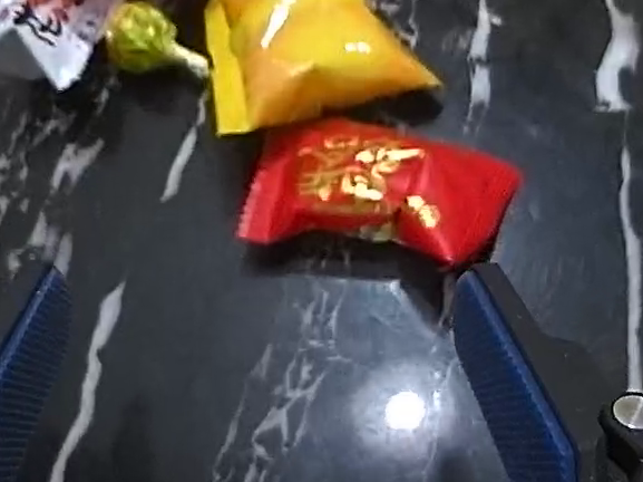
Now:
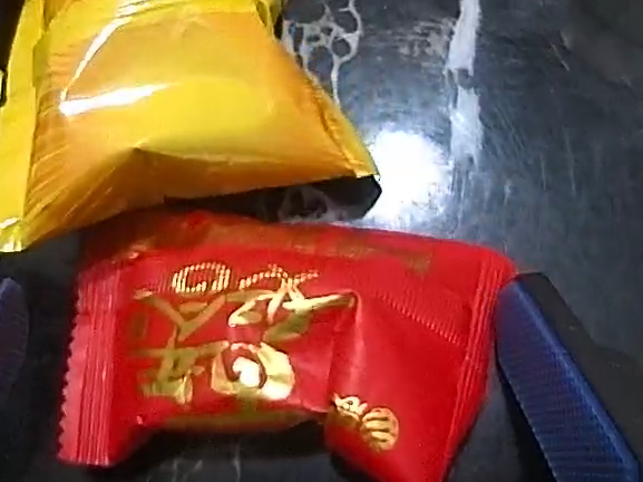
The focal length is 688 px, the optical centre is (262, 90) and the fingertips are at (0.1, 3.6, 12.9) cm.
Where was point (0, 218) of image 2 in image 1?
[233, 116]
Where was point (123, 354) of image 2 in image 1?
[288, 179]
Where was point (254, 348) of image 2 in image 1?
[367, 172]
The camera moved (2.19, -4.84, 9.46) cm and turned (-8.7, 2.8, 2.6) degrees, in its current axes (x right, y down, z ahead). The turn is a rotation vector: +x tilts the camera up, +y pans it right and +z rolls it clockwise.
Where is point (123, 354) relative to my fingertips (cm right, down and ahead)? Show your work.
In image 1: (288, 179)
Lens distortion: large, but it mostly cancels out here
With the camera's turn undone = (288, 179) rotated by (8.7, -2.8, -2.6) degrees = (256, 74)
Shift in y = 74 − 354 = -280 px
Pixels from centre = 74 − 90 = -16 px
Depth = (focal length × move down − pixels from centre × move ahead) ÷ shift = (688 × (-4.84) − (-16) × 9.46) ÷ (-280) = (-3329.92 − (-151.36)) ÷ (-280) = -3178.56 ÷ (-280) = 11.4 cm
Right of the camera ≈ -2.5 cm
Down from the camera ≈ 4.7 cm
From the fingertips = (right, down, depth) − fingertips = (-2.5, 4.7, 11.4) − (0.1, 3.6, 12.9) = (-2.6, 1.1, -1.5) cm
Between the fingers? maybe
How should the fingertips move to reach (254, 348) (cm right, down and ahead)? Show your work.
In image 1: (367, 172)
Lens distortion: small
With the camera's turn undone = (367, 172) rotated by (8.7, -2.8, -2.6) degrees = (333, 63)
Shift in y = 63 − 348 = -285 px
Pixels from centre = 63 − 90 = -27 px
Depth = (focal length × move down − pixels from centre × move ahead) ÷ shift = (688 × (-4.84) − (-27) × 9.46) ÷ (-285) = (-3329.92 − (-255.42)) ÷ (-285) = -3074.5 ÷ (-285) = 10.8 cm
Right of the camera ≈ -0.1 cm
Down from the camera ≈ 4.3 cm
From the fingertips = (right, down, depth) − fingertips = (-0.1, 4.3, 10.8) − (0.1, 3.6, 12.9) = (-0.2, 0.7, -2.1) cm
Between the fingers? yes
